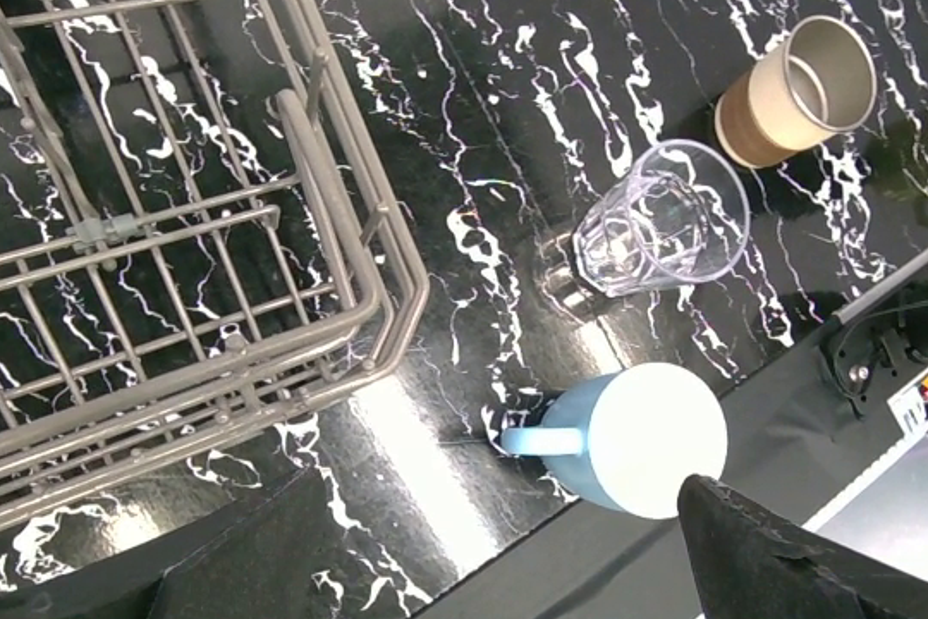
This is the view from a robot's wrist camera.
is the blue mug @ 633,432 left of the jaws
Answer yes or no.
no
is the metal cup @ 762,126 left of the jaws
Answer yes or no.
no
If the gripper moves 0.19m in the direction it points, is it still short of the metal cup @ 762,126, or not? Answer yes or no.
yes
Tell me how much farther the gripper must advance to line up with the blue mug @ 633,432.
about 131mm
